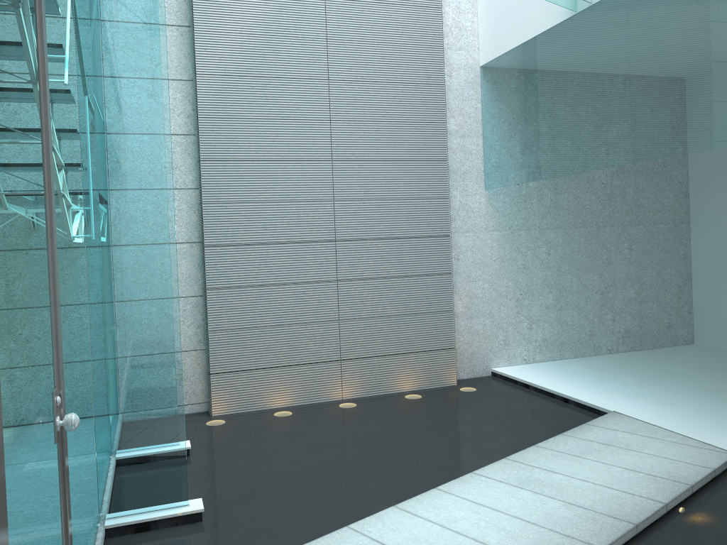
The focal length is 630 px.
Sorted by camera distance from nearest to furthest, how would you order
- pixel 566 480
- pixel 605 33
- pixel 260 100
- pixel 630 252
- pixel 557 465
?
pixel 566 480, pixel 557 465, pixel 605 33, pixel 260 100, pixel 630 252

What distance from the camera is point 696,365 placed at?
533 centimetres

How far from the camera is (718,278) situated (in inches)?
235

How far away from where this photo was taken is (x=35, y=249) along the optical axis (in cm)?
155

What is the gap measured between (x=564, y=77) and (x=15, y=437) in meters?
4.12

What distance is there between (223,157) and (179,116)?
0.48 meters

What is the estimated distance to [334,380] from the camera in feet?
16.0

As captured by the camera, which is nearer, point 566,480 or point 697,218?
point 566,480

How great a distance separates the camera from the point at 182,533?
8.97 ft

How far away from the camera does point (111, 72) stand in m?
2.76

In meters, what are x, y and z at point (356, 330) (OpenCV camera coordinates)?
(-0.05, 0.63, 4.94)

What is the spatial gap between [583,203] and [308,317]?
2.83 meters

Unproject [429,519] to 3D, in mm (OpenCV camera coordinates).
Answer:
(277, 1124, 2627)

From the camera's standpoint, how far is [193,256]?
4.71m

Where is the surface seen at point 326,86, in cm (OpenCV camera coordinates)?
(-28, -127, 485)

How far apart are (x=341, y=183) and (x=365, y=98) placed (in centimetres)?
70

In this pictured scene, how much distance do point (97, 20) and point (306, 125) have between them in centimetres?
218

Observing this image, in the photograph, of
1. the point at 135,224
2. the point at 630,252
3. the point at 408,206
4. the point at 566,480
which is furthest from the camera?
the point at 630,252

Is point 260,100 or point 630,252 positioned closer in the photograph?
point 260,100

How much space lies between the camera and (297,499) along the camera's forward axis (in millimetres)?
3042

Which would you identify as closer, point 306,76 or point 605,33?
point 605,33

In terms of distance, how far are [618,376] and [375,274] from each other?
2.11 m

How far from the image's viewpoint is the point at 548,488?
2.89m
